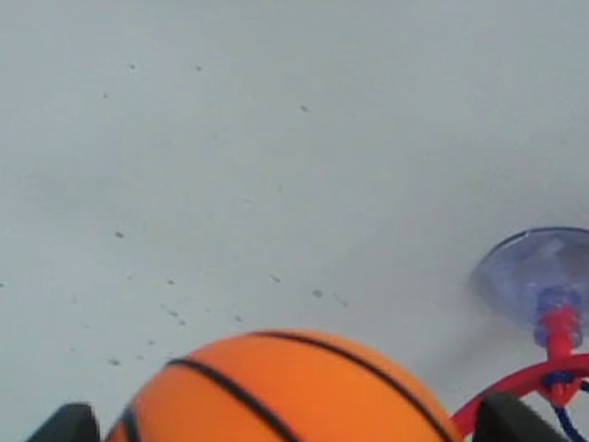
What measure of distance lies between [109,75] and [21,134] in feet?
0.116

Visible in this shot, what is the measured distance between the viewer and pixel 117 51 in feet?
0.636

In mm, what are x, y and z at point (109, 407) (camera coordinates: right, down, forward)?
(-67, 67, 299)

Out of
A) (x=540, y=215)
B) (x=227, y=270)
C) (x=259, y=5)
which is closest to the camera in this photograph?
(x=259, y=5)

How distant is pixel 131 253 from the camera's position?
24.0 centimetres

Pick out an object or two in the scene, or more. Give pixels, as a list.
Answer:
- clear suction cup (559,276)

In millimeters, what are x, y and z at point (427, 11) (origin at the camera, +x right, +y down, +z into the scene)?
(27, -43, 171)

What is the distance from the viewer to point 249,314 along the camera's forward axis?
0.247m

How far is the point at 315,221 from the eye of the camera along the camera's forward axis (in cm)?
21.7

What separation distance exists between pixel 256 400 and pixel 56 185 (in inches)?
5.44

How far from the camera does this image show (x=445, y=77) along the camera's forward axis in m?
0.180

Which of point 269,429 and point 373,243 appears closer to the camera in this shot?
point 269,429

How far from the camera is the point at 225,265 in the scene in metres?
0.235

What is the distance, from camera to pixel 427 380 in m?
0.251

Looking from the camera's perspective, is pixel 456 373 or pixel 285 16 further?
pixel 456 373

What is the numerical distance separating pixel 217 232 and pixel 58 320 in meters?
0.076

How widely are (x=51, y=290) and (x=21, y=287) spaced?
0.010 m

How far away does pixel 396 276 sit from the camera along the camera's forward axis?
0.224 meters
